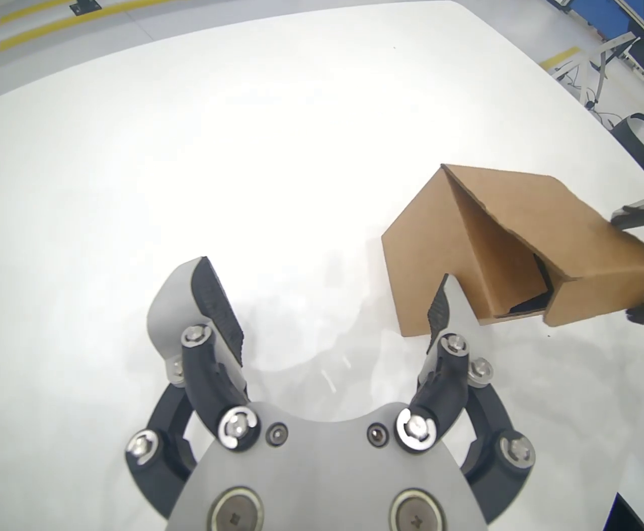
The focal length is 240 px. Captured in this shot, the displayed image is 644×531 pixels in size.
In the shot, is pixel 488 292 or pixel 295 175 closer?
pixel 488 292

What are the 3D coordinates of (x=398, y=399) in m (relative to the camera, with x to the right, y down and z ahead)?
(0.045, 0.085, 0.151)

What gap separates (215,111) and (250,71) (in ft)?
0.224

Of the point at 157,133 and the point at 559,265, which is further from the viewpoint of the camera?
the point at 157,133

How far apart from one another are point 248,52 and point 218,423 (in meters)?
0.322

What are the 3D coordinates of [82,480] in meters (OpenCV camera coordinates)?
(-0.120, 0.106, 0.103)

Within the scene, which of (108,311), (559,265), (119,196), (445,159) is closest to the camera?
(559,265)

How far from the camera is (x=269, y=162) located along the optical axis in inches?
7.63

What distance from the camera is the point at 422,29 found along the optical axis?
1.156 feet

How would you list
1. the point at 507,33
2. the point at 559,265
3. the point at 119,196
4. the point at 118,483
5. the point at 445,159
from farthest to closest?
1. the point at 507,33
2. the point at 445,159
3. the point at 119,196
4. the point at 118,483
5. the point at 559,265

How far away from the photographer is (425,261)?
14.1 cm

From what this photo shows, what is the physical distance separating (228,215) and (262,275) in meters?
0.051

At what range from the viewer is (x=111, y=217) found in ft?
0.491

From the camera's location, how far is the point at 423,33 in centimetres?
34.7

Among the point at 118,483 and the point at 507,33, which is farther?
the point at 507,33

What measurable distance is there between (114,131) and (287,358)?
212 mm

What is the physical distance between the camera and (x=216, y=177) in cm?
17.7

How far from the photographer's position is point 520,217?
10.0 cm

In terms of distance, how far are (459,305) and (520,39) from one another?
3.661 metres

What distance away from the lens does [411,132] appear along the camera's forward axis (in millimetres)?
249

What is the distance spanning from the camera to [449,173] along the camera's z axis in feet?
0.399

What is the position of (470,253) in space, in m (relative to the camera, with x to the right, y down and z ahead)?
(0.064, -0.006, 0.108)

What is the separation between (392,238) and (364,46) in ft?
0.933
